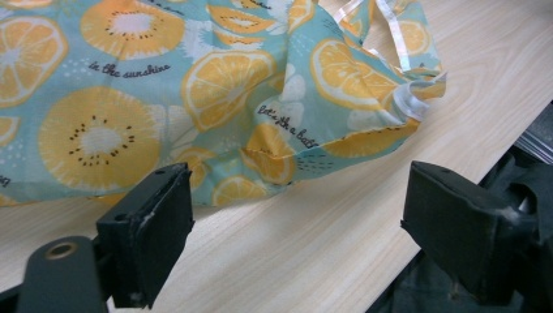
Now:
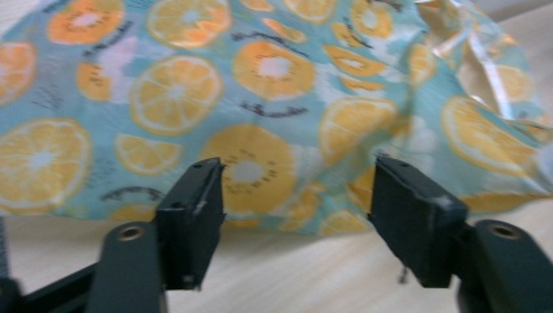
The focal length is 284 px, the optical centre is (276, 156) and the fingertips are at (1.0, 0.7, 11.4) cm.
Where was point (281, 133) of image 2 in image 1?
[137, 94]
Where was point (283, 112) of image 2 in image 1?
[141, 71]
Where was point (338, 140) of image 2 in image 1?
[204, 96]
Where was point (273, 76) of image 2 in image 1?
[131, 33]
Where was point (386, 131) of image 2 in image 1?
[272, 86]
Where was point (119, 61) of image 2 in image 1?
out of view
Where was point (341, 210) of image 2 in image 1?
[233, 176]
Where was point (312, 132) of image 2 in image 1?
[175, 90]
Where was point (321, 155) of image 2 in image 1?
[187, 115]
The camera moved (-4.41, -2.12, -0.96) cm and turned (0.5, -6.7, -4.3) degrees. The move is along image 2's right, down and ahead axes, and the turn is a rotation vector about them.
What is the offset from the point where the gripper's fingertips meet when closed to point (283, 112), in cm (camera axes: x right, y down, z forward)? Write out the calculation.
Match in image 1: (141, 71)
Lens distortion: small
Corrected for the turn = (141, 71) rotated by (-0.5, 6.7, 4.3) degrees = (186, 69)
Shift in x = 186 − 283 = -97 px
Pixels from centre = 186 − 276 = -90 px
Depth = (focal length × move right − pixels from centre × move ahead) / shift = (284 × (-4.41) − (-90) × (-0.96)) / (-97) = (-1252.44 − 86.4) / (-97) = -1338.84 / (-97) = 13.8 cm
Right of the camera = (x − centre x) × depth / focal length = (283 − 276) × 13.8 / 284 = 0.3 cm
Down from the camera = (y − centre y) × depth / focal length = (112 − 156) × 13.8 / 284 = -2.1 cm
Offset = (right, down, depth) − fingertips = (0.3, -2.1, 13.8) − (1.0, 0.7, 11.4) = (-0.7, -2.8, 2.4) cm
Would closing now pinch that exact spot? no
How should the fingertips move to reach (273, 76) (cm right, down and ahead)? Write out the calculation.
Match in image 1: (131, 33)
Lens distortion: small
Corrected for the turn = (131, 33) rotated by (-0.5, 6.7, 4.3) degrees = (180, 33)
Shift in x = 180 − 273 = -93 px
Pixels from centre = 180 − 276 = -96 px
Depth = (focal length × move right − pixels from centre × move ahead) / shift = (284 × (-4.41) − (-96) × (-0.96)) / (-93) = (-1252.44 − 92.16) / (-93) = -1344.6 / (-93) = 14.5 cm
Right of the camera = (x − centre x) × depth / focal length = (273 − 276) × 14.5 / 284 = -0.2 cm
Down from the camera = (y − centre y) × depth / focal length = (76 − 156) × 14.5 / 284 = -4.1 cm
Offset = (right, down, depth) − fingertips = (-0.2, -4.1, 14.5) − (1.0, 0.7, 11.4) = (-1.2, -4.8, 3.1) cm
Would closing now pinch that exact spot? no
